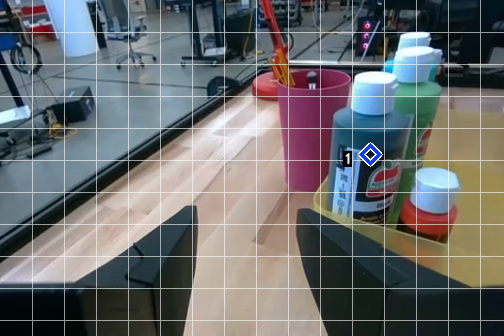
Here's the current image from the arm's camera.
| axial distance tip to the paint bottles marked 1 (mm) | 103 |
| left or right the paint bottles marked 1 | right |
